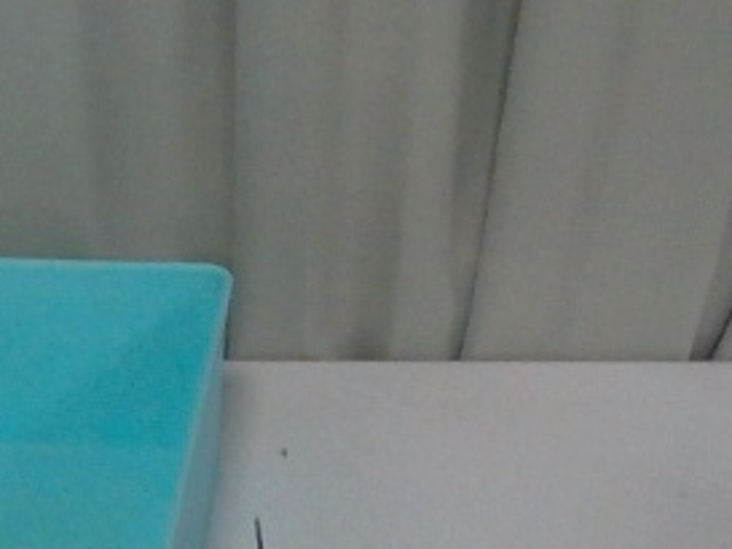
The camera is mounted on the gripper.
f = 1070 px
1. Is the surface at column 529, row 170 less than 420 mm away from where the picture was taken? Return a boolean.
false
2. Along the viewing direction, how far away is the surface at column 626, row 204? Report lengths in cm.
54.8 cm
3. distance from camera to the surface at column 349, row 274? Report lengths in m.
0.569 m
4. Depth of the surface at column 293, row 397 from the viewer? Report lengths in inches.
22.2 in
